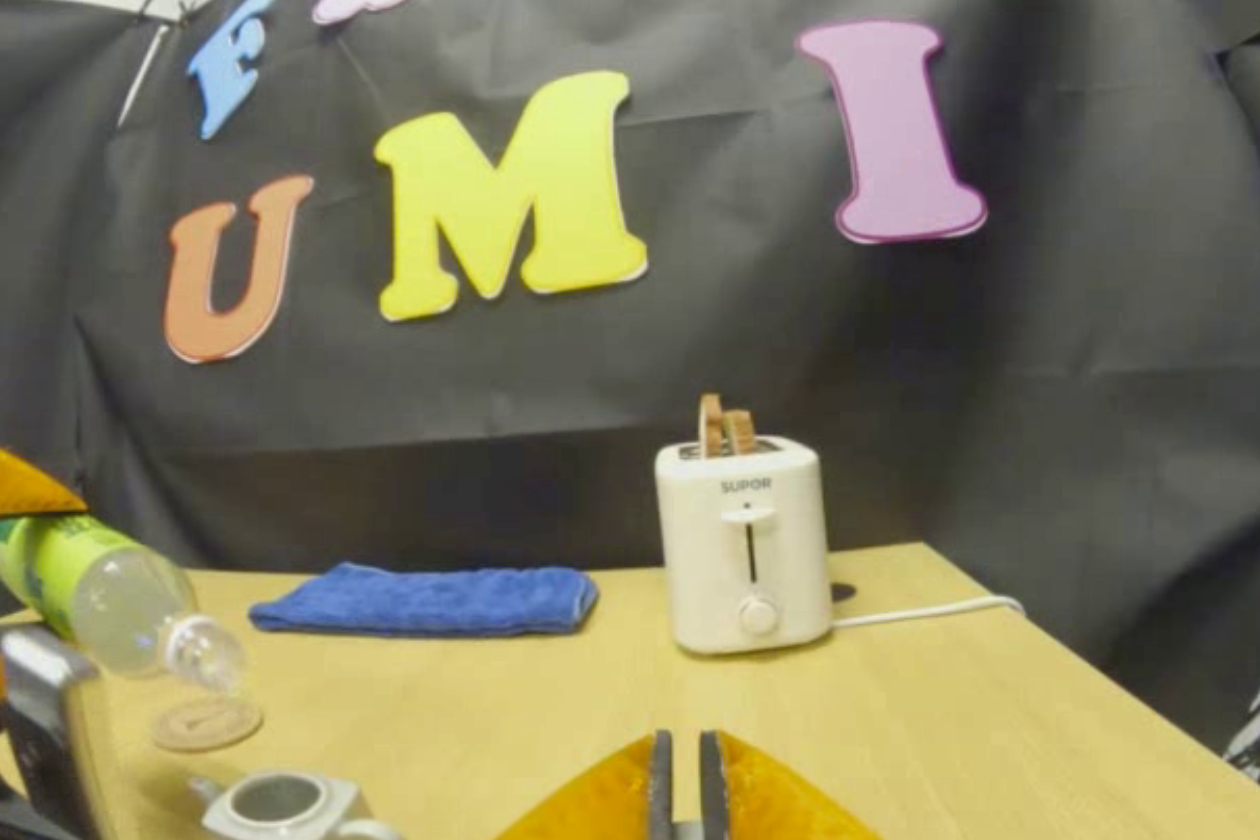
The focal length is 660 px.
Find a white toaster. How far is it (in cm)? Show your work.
Pixel: (741, 543)
Opposite edges: (663, 551), (825, 537)
Span in pixels = sqrt((825 - 663)^2 + (551 - 537)^2) = 163 px
Physical span: about 12.1 cm
Distance = focal length * physical span / span in pixels = 660 * 12.1 / 163 = 49.0 cm
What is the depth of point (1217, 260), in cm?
52.6
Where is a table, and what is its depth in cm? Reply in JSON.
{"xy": [1024, 803], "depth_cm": 23.2}
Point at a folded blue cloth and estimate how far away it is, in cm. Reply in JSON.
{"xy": [431, 597], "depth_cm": 60.7}
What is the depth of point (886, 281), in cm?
64.8
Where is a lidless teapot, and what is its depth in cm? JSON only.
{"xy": [300, 830], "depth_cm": 16.9}
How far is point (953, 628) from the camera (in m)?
0.473
